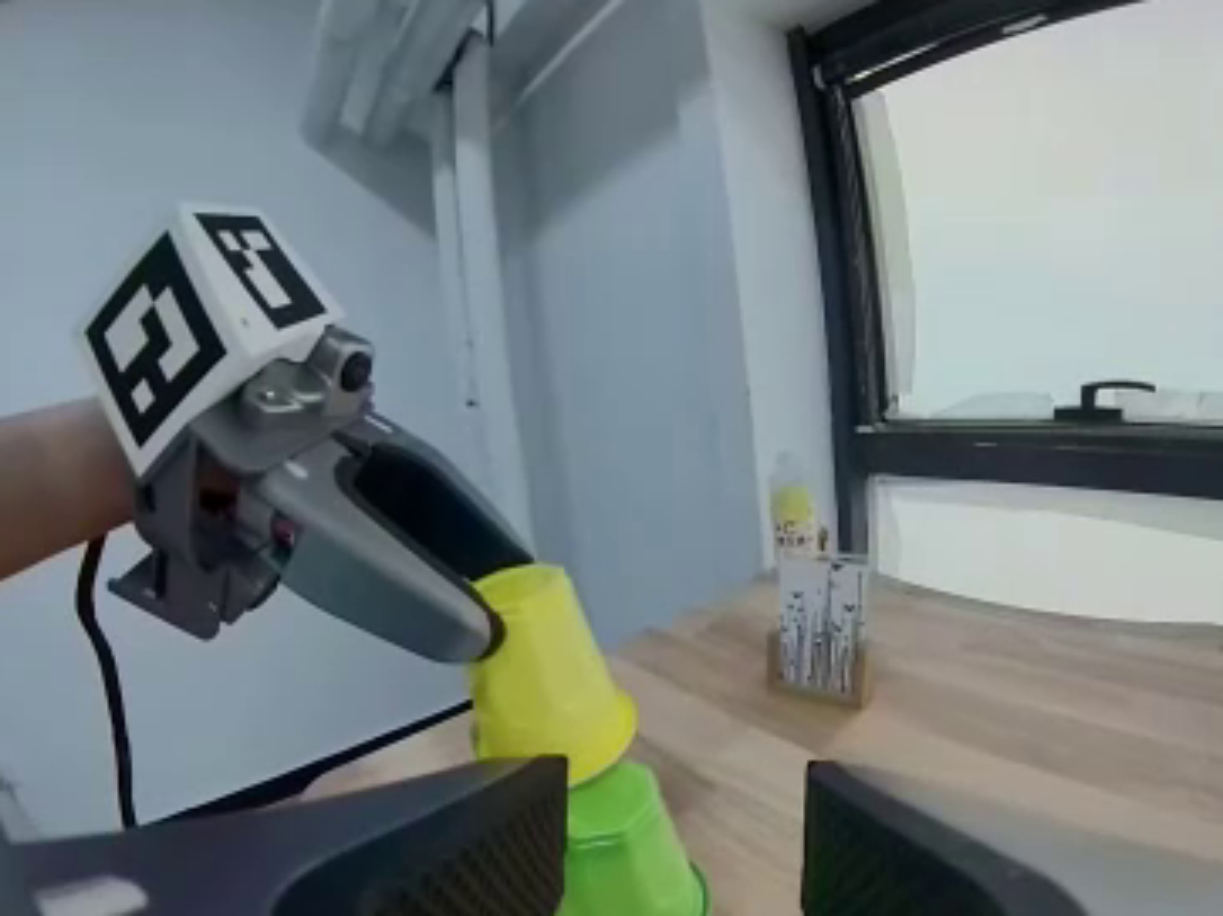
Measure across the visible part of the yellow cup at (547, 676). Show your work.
Real span ≈ 5.5 cm
Edge pixels: (471, 676), (609, 676)
Span in the image = 609 - 471 = 138 px
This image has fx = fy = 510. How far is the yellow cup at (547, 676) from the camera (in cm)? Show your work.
Distance from the camera = focal length × real span / span in the image = 510 × 5.5 / 138 = 20.3 cm
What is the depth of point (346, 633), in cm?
138.1
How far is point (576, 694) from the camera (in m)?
0.19
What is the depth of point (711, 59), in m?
0.71
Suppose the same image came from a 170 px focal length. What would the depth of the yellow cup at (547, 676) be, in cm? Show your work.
Distance from the camera = focal length × real span / span in the image = 170 × 5.5 / 138 = 6.8 cm
